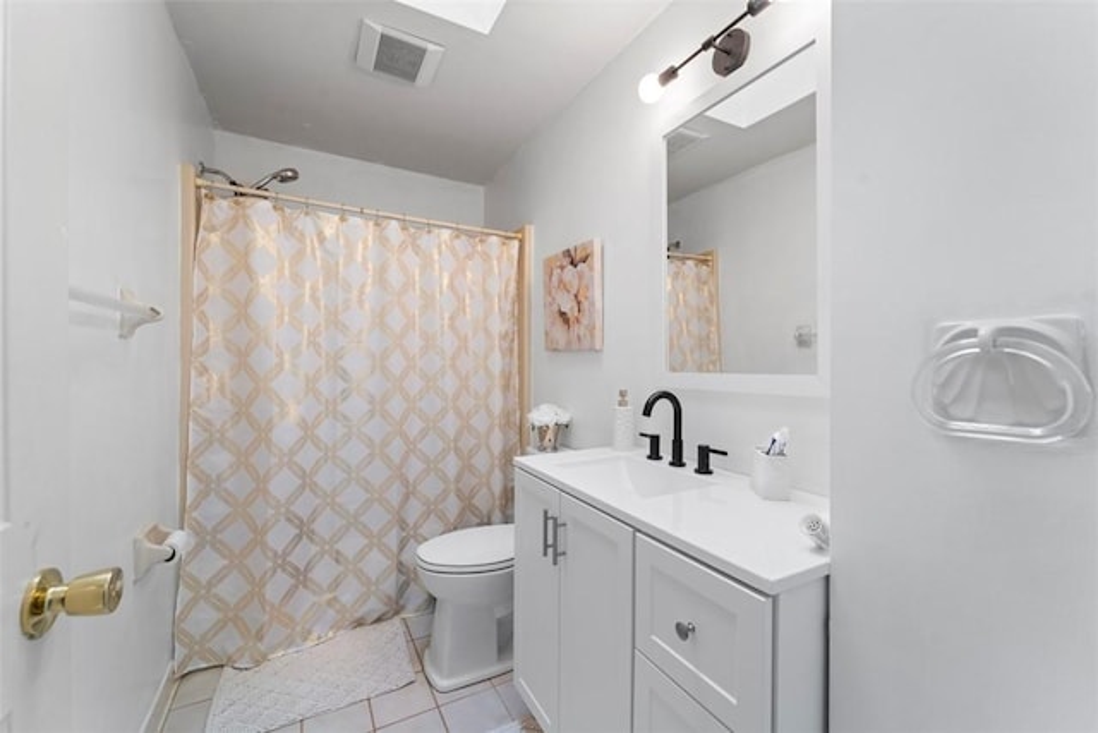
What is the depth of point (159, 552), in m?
1.31
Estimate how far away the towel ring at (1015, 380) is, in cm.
53.6
